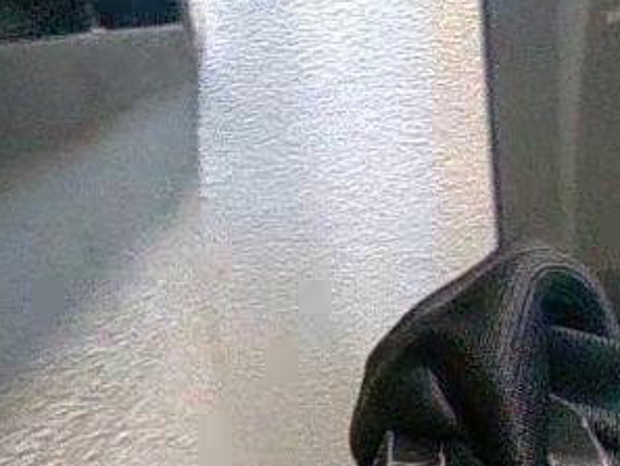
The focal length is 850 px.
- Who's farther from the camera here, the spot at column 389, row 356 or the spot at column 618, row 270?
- the spot at column 618, row 270
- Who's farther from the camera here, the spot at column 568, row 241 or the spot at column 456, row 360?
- the spot at column 568, row 241
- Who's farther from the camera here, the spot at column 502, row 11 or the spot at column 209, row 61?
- the spot at column 209, row 61
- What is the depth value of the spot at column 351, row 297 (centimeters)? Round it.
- about 57cm
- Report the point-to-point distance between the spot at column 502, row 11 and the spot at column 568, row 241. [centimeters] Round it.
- about 11cm
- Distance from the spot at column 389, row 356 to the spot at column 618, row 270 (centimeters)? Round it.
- about 33cm
